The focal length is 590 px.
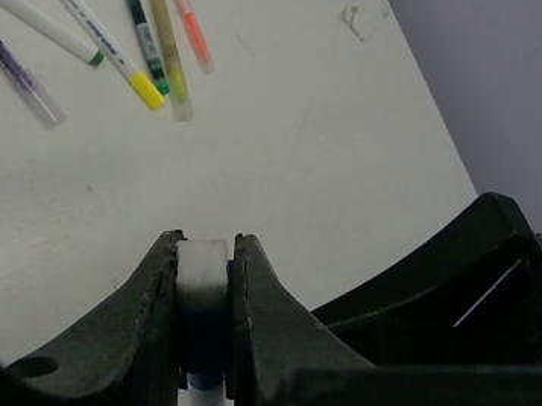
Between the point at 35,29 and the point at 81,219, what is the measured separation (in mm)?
139

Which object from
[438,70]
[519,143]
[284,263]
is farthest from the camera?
[438,70]

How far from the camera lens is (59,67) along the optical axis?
0.405 meters

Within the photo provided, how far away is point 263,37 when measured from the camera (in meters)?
0.547

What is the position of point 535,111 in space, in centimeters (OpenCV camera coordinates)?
(30.3, -10.5, 68.0)

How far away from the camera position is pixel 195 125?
46.6cm

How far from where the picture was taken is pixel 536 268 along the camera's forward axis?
179 millimetres

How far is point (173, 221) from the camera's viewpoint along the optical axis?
16.87 inches

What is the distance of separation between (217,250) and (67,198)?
0.930ft

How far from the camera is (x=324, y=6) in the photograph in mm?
622

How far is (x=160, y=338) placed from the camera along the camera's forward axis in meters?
0.089

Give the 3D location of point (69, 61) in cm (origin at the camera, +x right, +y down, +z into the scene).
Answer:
(-14.4, -10.1, 41.1)

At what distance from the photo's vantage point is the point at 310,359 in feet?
0.259

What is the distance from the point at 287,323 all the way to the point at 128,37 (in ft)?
1.319

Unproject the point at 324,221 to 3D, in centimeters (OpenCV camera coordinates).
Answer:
(4.6, 1.5, 52.5)

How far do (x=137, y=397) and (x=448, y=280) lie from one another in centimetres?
13.3

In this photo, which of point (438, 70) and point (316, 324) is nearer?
point (316, 324)

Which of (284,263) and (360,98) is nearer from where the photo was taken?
(284,263)

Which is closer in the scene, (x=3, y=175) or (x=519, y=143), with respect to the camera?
(x=3, y=175)

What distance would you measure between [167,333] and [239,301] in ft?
0.045

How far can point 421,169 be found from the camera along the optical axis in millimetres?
641

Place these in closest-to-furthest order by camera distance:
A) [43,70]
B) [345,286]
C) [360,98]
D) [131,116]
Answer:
[43,70], [131,116], [345,286], [360,98]

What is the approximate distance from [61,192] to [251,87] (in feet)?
0.670
